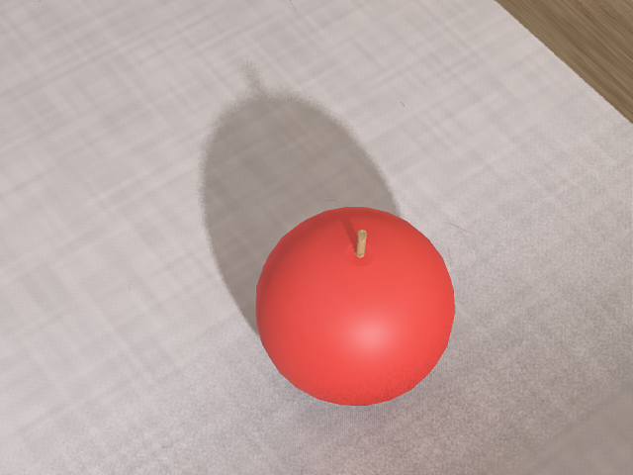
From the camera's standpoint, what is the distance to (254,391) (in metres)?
0.447

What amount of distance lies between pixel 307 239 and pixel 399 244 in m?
0.027

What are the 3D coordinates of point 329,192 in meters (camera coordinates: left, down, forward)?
(-0.005, -0.015, 0.492)

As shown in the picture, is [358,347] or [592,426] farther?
[592,426]

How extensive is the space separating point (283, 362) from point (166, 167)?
10.6 centimetres

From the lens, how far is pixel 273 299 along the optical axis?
1.366 ft

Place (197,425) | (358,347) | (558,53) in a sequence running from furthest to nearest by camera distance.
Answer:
1. (558,53)
2. (197,425)
3. (358,347)

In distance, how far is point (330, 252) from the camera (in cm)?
41.2

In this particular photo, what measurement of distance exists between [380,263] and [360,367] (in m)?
0.030

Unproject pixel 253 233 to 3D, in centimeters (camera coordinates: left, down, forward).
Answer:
(2.1, -0.1, 48.2)

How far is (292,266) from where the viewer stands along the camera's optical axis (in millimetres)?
414

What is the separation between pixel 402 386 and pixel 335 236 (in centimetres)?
4.8

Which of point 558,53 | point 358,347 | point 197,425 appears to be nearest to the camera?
point 358,347

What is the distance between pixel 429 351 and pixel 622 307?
8.5cm

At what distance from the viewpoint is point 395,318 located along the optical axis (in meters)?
0.406

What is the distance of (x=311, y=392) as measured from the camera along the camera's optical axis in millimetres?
424

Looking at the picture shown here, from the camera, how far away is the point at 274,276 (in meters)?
0.418

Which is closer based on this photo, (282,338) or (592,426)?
(282,338)

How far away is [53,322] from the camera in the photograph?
0.459 m

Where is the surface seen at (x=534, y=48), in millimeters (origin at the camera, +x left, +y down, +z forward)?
(-80, -69, 534)

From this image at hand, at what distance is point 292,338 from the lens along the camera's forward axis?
16.22 inches

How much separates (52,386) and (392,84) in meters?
0.166

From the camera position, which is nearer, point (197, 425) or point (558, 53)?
point (197, 425)
